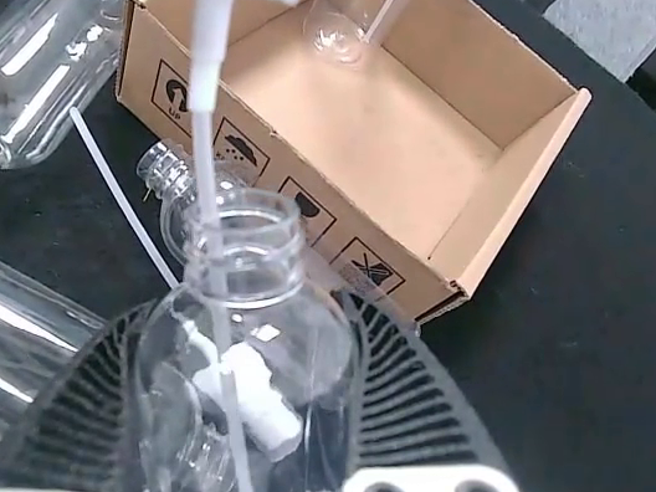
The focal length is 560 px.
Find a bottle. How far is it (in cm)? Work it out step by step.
Location: (278, 334)
Endpoints: (136, 364), (356, 367)
Size in the image = √((356 − 136)² + (367 − 364)²) = 220 px
True size ≈ 4.4 cm
Depth = focal length × true size ÷ size in the image = 560 × 4.4 ÷ 220 = 11.2 cm
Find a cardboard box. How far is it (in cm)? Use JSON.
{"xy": [413, 159], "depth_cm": 28.1}
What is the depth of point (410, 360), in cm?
10.6
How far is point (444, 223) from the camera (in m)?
0.265
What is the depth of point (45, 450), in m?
0.089
